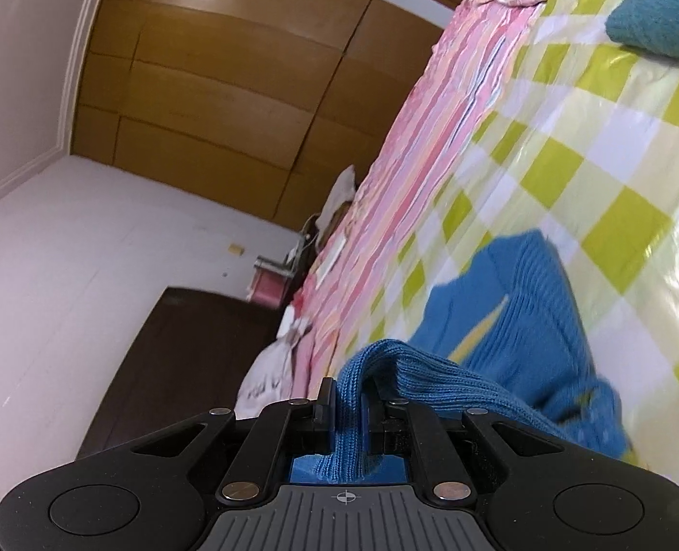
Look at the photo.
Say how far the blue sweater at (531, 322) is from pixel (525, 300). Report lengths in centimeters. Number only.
1.7
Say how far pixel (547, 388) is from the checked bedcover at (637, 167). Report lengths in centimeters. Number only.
15.7
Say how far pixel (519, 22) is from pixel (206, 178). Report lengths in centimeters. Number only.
231.6
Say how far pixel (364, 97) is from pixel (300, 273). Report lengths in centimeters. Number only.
116.4
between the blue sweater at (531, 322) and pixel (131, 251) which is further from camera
pixel (131, 251)
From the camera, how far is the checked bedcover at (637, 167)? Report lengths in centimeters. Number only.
16.8
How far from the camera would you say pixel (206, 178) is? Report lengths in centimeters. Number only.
236.5
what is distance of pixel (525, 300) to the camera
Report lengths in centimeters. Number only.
21.3
